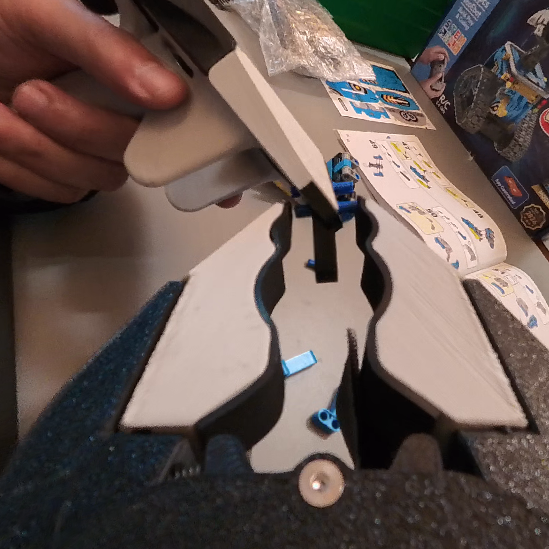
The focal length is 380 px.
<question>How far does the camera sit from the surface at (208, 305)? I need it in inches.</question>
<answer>3.6 in from the camera.</answer>
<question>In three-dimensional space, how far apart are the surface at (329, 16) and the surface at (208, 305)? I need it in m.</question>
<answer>Close to 0.432 m.</answer>
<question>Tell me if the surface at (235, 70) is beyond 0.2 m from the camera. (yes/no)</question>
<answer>No</answer>
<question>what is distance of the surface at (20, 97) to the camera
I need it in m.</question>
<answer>Depth: 0.149 m.</answer>
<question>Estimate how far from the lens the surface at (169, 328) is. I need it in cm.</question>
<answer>Maybe 8.6 cm.</answer>
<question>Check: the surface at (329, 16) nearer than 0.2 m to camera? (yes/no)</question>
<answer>No</answer>
